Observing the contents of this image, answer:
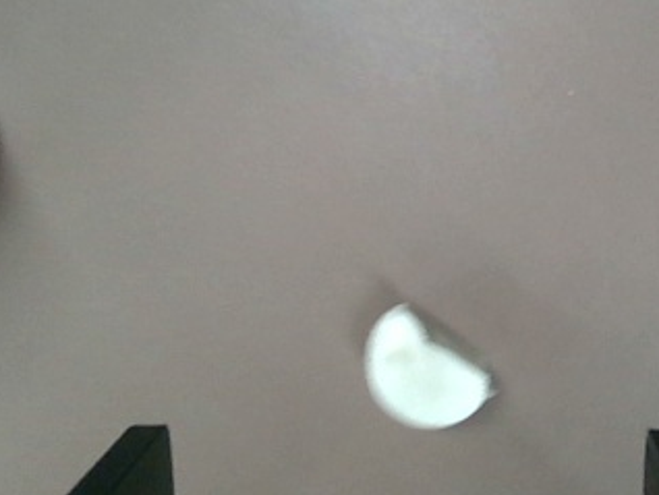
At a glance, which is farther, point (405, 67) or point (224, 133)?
point (224, 133)

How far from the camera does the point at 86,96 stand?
45.0cm

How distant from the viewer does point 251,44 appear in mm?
425

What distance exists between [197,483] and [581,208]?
25.4 cm

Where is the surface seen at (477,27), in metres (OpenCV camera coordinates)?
(0.075, -0.112, 0.397)

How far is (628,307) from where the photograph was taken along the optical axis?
15.66 inches

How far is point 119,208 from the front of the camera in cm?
45.3

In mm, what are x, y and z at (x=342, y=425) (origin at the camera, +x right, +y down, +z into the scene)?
(9, 94, 441)

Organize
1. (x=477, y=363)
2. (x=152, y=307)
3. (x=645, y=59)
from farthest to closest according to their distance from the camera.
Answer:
(x=152, y=307) → (x=477, y=363) → (x=645, y=59)

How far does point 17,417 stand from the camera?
0.482 metres

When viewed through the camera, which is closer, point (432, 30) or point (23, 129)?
point (432, 30)

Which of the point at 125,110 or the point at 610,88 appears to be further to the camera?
the point at 125,110

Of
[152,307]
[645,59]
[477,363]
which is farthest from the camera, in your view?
[152,307]

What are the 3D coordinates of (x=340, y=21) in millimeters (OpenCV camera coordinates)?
(6, -117, 412)

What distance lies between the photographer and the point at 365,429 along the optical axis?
0.439 meters

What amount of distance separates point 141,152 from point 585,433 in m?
0.277

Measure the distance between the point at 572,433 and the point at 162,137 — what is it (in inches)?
10.50

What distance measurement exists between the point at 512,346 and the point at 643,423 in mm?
78

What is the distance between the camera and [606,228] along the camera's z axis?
39.5 cm

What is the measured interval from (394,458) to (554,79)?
0.216 meters

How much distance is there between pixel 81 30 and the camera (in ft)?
1.461

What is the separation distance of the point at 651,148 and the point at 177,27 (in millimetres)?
255

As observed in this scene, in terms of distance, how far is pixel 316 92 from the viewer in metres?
0.420
